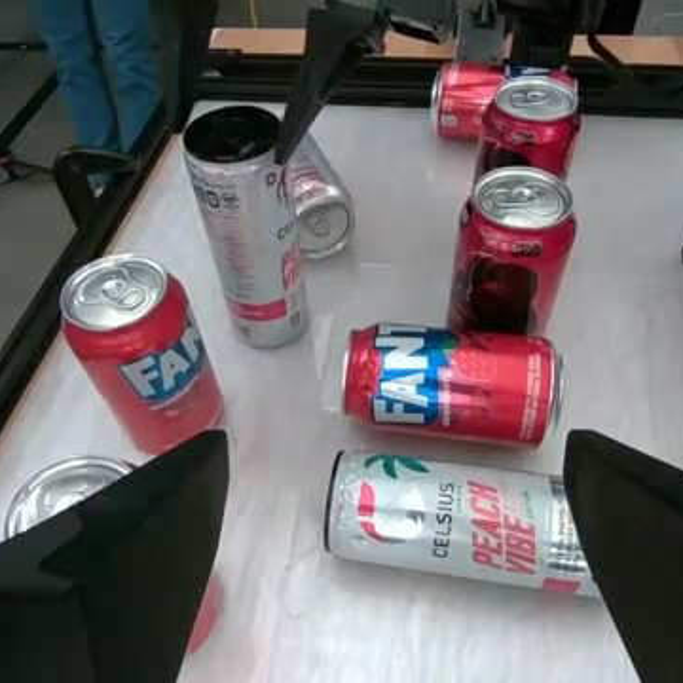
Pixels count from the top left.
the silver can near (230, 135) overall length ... 16 centimeters.
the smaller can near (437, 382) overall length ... 12 centimeters.
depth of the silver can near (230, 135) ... 33 centimeters.
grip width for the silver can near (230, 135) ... 5 centimeters.
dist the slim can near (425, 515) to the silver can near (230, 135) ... 22 centimeters.
